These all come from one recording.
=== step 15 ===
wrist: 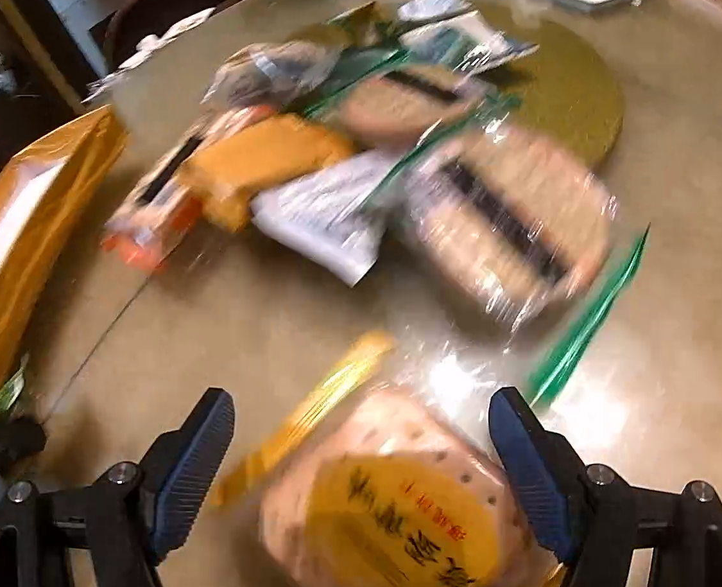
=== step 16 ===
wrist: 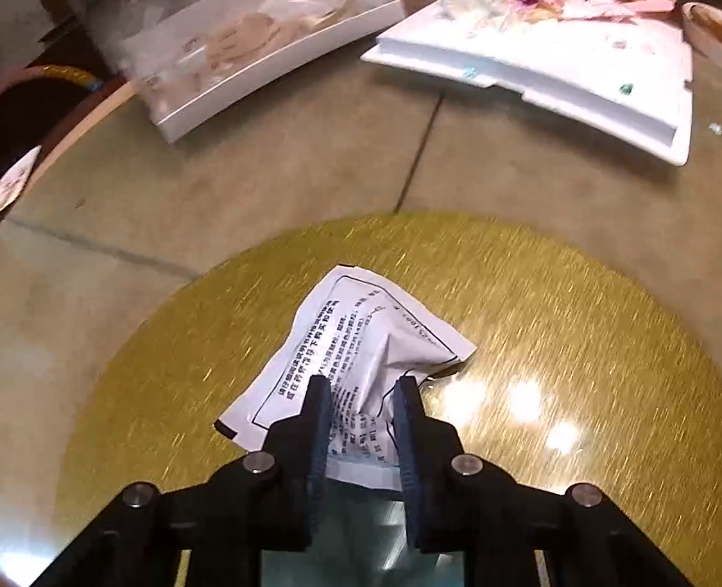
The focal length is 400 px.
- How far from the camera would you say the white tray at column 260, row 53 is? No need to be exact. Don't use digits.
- twenty-five centimetres
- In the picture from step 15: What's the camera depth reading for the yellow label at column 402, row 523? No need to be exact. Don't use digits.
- nine centimetres
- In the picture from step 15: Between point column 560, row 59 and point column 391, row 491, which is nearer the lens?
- point column 391, row 491
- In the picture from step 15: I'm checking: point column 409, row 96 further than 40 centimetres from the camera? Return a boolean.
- false
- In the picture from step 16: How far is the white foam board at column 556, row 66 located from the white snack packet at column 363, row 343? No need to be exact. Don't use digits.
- twenty centimetres
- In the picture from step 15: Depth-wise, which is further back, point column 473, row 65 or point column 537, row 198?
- point column 473, row 65
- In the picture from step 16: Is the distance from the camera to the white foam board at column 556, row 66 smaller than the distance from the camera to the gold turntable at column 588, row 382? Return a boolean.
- false
